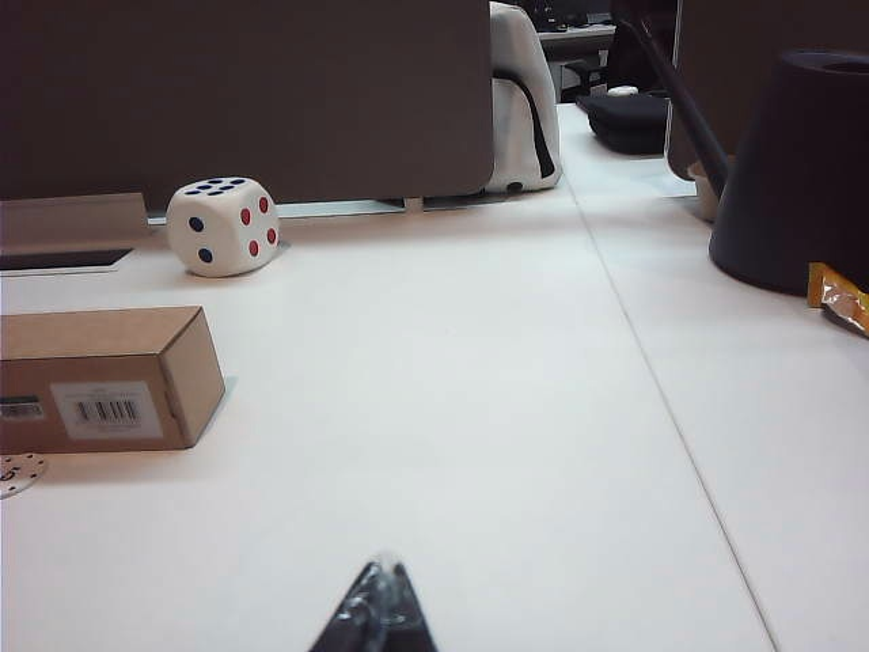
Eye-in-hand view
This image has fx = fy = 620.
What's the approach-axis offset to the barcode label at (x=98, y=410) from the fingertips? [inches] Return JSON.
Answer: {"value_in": 8.8}
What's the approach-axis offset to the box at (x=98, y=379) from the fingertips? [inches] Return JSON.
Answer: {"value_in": 8.9}
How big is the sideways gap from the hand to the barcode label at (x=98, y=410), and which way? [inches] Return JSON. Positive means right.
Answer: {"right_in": -7.9}
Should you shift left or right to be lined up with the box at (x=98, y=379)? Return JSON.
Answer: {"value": "left"}
